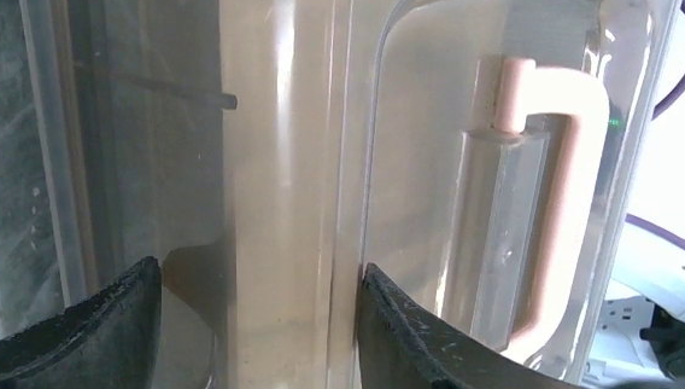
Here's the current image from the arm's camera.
- Compute the depth difference, the point at column 565, row 144 minus the point at column 209, row 245. I need it in centimetres. Round it. Tell me briefly.
- My estimate is 9cm.
- what is distance between the point at column 150, row 266 and the point at column 563, row 131
I need it in centimetres. Round it. Tell me briefly.
- Approximately 17cm.
- Estimate how far from the lens the point at column 563, row 131 is. I need it in centimetres. Round it. Tell me briefly.
- Roughly 21cm.
- What's the distance to the point at column 150, row 266 from the camera position? I need it in centimetres. Round it. Tell me briefly.
- Estimated at 13cm.
- Tell me the distance between the point at column 209, row 245 and the point at column 285, row 354. I need it in centimetres. Round it. Tell me briefly.
- Roughly 3cm in a straight line.
- What distance is the point at column 361, row 110 from the camera at? I need it in centimetres. Round it. Tell me briefly.
- Somewhere near 13cm.
